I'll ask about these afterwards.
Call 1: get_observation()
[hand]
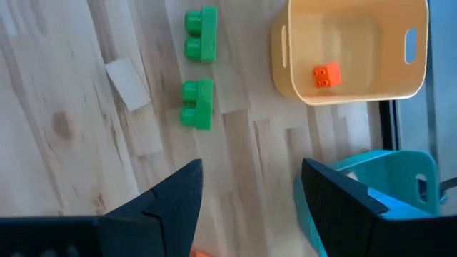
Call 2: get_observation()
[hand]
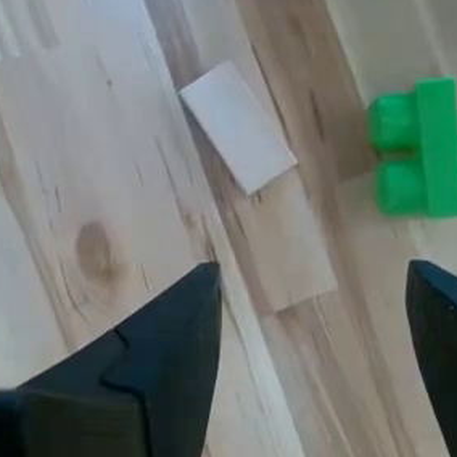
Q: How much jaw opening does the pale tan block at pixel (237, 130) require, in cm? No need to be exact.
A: 3 centimetres
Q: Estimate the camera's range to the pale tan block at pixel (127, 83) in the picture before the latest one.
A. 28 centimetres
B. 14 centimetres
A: A.
